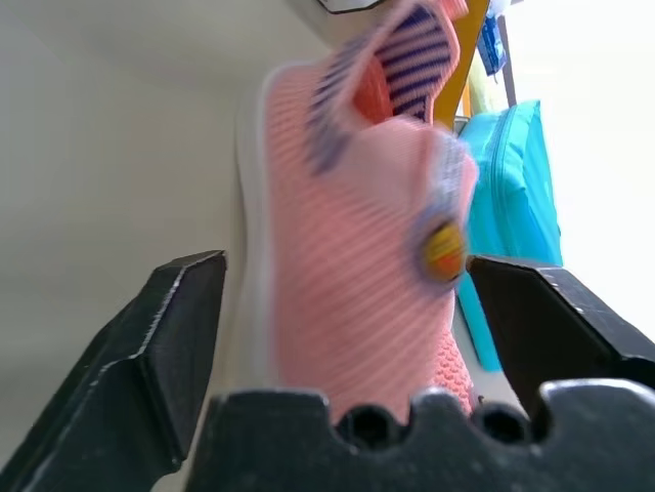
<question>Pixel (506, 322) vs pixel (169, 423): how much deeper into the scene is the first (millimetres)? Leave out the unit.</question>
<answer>21</answer>
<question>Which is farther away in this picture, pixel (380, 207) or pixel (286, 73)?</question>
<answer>pixel (286, 73)</answer>
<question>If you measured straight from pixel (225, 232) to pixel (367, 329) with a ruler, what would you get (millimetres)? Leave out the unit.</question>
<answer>56</answer>
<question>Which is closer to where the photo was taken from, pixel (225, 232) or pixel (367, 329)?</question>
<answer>pixel (367, 329)</answer>
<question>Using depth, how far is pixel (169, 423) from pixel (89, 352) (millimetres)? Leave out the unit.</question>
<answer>17</answer>
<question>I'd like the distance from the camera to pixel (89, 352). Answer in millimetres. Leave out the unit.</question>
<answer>60</answer>
